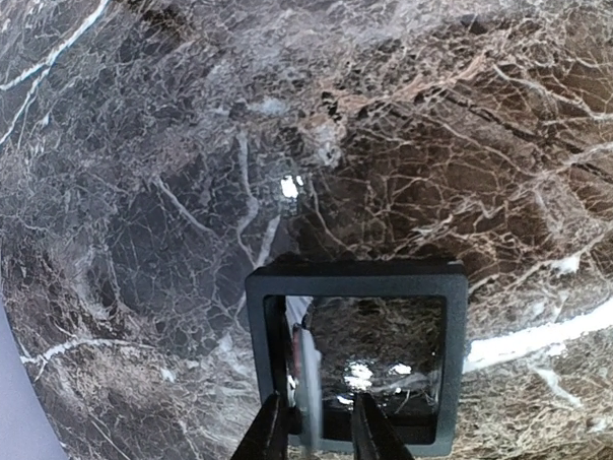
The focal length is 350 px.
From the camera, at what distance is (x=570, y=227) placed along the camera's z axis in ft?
0.314

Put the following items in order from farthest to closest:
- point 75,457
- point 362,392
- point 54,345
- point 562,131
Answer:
point 75,457 → point 54,345 → point 362,392 → point 562,131

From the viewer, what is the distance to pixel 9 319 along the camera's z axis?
206 mm

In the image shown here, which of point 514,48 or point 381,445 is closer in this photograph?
point 381,445

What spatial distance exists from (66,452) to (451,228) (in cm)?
34.6

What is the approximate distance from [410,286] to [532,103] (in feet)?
0.244

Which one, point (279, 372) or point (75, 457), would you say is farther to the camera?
point (75, 457)

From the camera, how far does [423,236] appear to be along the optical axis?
112 mm

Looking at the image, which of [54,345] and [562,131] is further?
[54,345]

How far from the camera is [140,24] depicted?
0.436ft

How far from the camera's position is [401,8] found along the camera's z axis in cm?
10.2

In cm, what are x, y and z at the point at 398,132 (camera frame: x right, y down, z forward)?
(3.0, -3.2, 10.9)

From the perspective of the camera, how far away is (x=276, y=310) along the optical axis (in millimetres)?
114

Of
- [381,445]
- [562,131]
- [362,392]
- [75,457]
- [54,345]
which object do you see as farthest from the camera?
[75,457]

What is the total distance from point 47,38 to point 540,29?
262 millimetres

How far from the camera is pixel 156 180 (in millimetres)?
139

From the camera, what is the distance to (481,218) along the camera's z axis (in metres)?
0.105

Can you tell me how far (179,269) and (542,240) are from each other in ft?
0.464

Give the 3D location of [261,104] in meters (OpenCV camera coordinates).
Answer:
(-0.017, -0.046, 0.121)

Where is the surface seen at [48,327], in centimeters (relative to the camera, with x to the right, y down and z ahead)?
(-17.4, 6.6, 18.4)

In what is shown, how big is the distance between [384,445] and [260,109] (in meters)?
0.113

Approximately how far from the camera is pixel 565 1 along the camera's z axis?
0.083 meters
